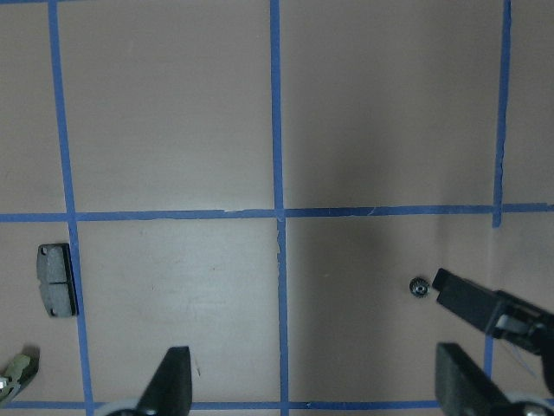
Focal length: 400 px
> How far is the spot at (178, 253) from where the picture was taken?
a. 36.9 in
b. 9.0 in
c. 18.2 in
c
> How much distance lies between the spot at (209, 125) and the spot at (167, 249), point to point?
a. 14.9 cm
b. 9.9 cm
a
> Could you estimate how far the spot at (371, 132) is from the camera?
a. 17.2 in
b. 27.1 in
a
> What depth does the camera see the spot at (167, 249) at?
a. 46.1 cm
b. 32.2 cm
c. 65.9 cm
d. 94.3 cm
a
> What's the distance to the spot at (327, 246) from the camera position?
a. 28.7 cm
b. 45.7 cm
b
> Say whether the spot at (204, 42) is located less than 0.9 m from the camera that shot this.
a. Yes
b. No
a
